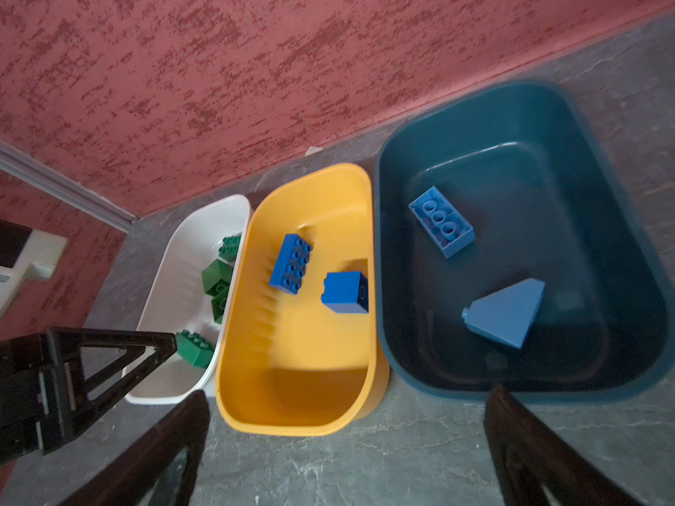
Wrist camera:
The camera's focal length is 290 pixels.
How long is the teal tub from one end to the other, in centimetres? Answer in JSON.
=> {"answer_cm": 24.0}
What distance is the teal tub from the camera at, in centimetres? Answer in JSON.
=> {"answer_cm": 24.0}
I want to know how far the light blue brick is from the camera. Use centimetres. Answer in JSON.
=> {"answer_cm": 26.7}
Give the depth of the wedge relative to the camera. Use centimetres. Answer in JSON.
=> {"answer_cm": 20.3}
